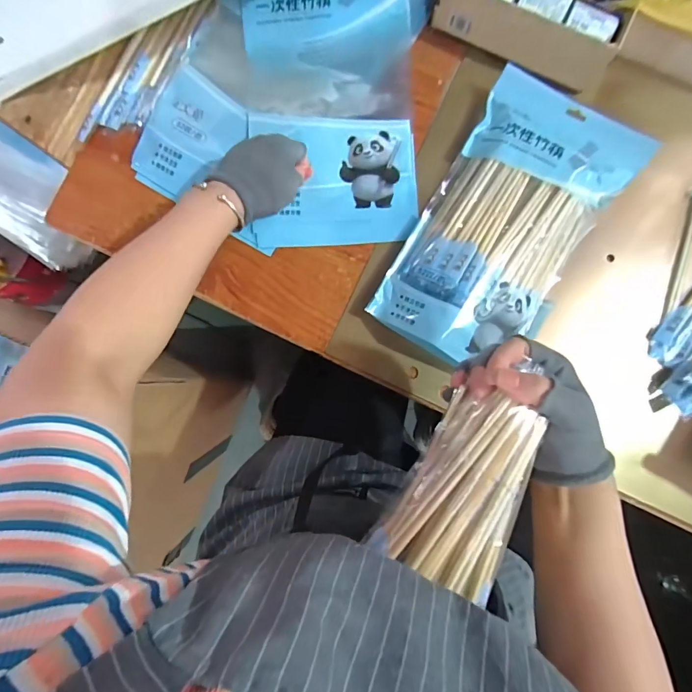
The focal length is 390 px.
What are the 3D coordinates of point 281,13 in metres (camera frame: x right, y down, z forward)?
(-0.077, -0.396, 0.466)

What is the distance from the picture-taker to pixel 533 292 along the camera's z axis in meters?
0.439

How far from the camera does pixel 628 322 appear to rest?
0.487 metres

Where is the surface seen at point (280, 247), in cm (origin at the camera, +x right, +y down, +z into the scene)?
(-7.9, -11.9, 47.4)

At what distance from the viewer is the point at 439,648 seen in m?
0.216

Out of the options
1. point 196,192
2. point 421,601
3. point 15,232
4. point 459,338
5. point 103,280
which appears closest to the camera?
point 421,601

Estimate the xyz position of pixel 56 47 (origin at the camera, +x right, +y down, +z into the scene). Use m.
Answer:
(-0.279, -0.287, 0.376)

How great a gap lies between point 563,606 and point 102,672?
1.015 feet

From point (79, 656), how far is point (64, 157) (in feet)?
1.724

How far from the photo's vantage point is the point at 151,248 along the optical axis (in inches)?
12.42

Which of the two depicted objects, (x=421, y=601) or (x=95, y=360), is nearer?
(x=421, y=601)

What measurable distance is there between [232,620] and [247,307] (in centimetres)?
33.8

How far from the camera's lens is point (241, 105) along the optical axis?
471mm

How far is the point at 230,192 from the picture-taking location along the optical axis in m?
0.368

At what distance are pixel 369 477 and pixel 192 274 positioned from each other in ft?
0.980

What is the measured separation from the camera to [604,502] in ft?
0.968

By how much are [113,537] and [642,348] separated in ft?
1.803

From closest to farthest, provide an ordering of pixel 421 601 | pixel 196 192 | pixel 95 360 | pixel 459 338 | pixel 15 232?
pixel 421 601 < pixel 95 360 < pixel 196 192 < pixel 459 338 < pixel 15 232

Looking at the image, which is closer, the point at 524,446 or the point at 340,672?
the point at 340,672

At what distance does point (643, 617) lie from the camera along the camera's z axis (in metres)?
0.285

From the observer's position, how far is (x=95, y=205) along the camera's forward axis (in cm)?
48.4

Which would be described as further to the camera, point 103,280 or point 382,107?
point 382,107

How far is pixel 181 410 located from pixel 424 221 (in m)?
0.441
